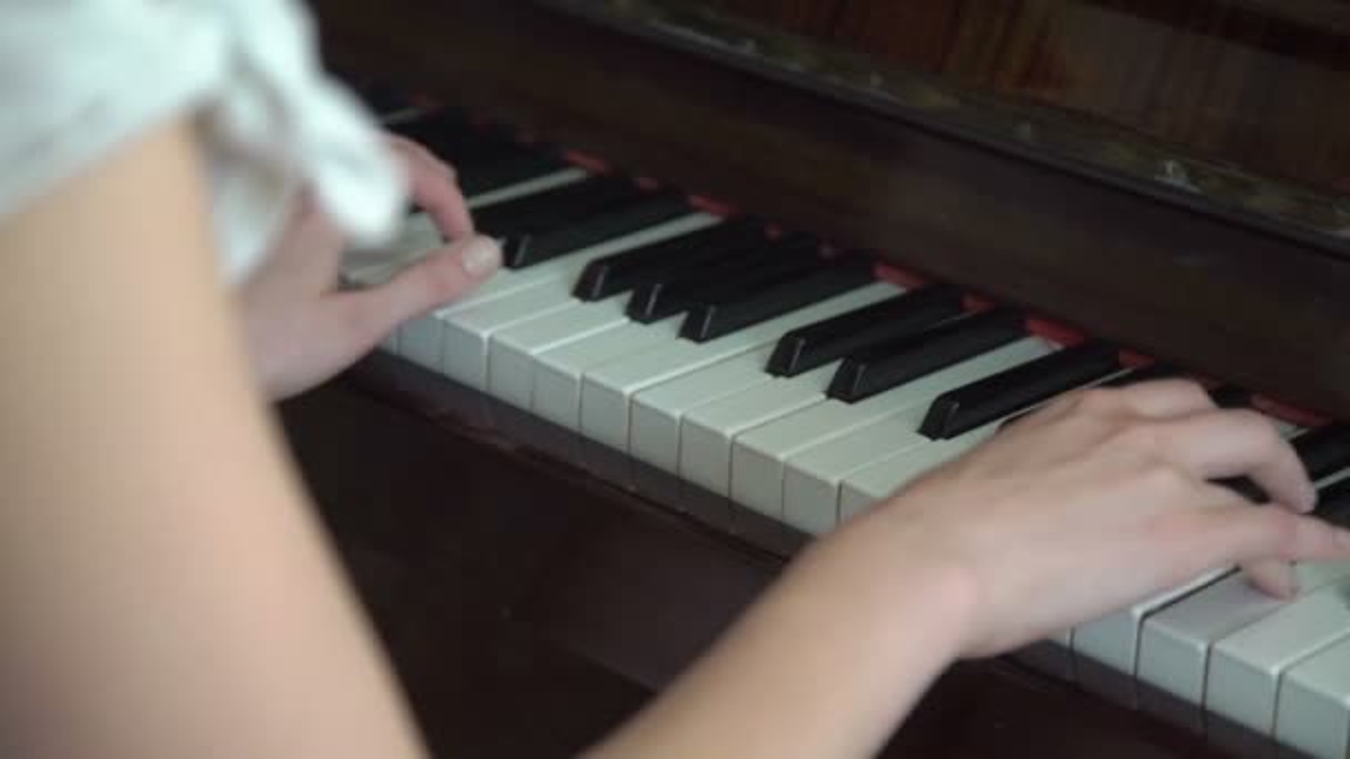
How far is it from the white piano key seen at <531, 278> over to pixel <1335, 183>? My estimate is 285 millimetres.
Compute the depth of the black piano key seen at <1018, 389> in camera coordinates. Estimated at 1105 millimetres.
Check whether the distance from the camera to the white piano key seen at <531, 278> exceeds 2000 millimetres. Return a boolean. false
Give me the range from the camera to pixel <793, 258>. About 1213 millimetres from the camera.
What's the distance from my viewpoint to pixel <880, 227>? 1211 millimetres or so.
